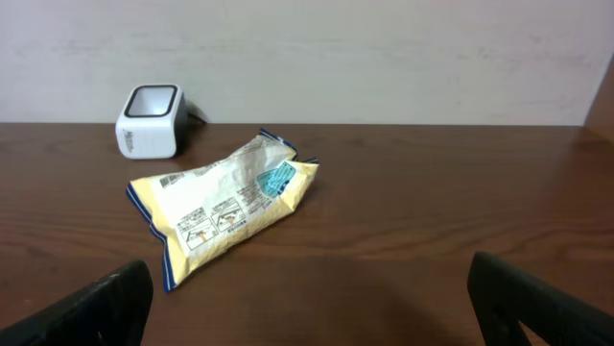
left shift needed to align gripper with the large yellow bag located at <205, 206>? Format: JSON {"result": true}
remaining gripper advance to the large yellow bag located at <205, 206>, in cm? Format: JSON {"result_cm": 20.1}
